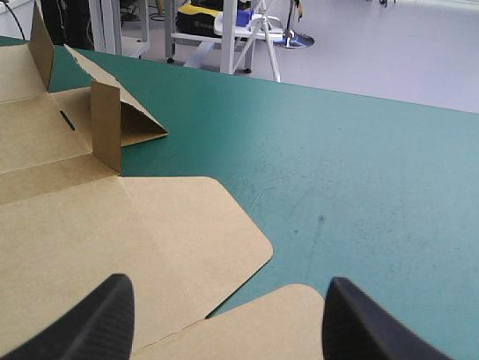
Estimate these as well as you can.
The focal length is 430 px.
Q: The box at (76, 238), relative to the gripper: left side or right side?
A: left
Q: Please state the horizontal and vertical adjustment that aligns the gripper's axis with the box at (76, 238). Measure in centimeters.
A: 13.7 centimeters left, 10.7 centimeters down
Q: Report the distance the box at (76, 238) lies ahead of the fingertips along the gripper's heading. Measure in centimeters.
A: 25.3 centimeters
